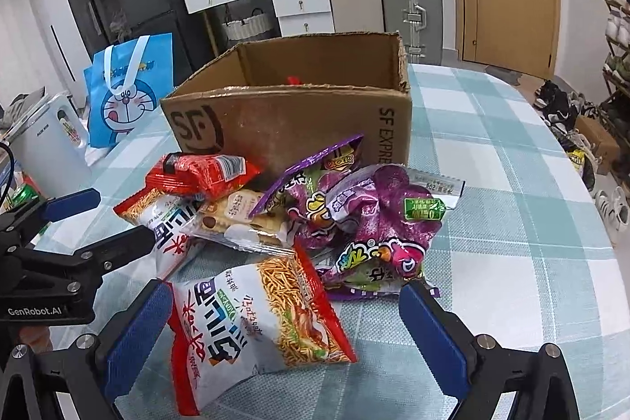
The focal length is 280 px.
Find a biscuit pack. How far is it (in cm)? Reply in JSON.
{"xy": [237, 221], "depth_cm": 19.2}
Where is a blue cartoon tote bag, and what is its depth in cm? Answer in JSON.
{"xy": [129, 93], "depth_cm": 57.8}
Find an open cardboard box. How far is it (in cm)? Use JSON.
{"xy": [286, 116], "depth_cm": 19.7}
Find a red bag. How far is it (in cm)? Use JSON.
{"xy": [201, 172], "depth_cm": 18.8}
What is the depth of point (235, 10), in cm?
184.9
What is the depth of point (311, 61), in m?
0.32
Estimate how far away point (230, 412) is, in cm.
14.3
